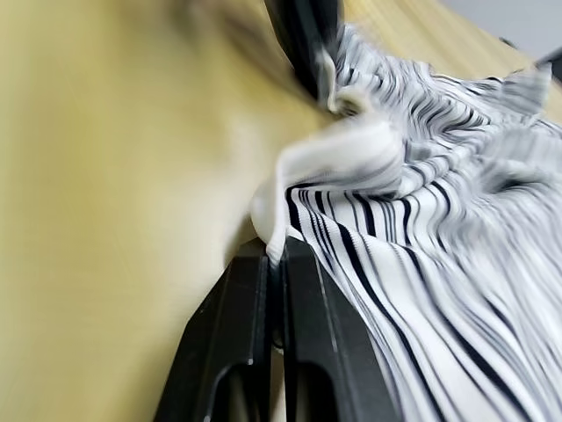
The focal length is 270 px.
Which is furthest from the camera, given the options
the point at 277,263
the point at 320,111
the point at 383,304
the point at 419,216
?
the point at 320,111

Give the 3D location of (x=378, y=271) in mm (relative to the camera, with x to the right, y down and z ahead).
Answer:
(42, 18, 112)

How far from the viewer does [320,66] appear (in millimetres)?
171

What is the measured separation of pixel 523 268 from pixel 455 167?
0.078 metres

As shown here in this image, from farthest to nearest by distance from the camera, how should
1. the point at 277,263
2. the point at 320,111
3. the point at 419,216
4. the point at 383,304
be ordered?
the point at 320,111 > the point at 419,216 > the point at 383,304 > the point at 277,263

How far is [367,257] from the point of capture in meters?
0.113

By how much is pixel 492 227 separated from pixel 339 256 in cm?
12.1

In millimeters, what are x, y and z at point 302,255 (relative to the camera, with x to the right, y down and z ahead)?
(7, 8, 78)

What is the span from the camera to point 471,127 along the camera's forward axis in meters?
0.239

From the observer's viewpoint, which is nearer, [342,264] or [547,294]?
[342,264]

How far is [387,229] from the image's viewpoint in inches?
4.98

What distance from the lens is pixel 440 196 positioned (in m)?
0.157

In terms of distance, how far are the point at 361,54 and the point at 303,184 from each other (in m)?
0.170

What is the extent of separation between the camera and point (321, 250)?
108 millimetres

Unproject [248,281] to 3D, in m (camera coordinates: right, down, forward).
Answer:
(-0.008, 0.014, 0.069)

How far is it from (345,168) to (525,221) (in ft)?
0.502

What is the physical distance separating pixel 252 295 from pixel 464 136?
9.64 inches

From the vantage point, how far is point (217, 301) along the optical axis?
0.067 metres

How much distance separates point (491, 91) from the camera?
30.2cm

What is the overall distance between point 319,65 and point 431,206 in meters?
0.111

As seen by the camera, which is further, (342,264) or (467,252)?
(467,252)

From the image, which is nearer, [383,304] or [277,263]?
[277,263]

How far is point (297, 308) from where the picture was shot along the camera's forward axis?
0.205ft
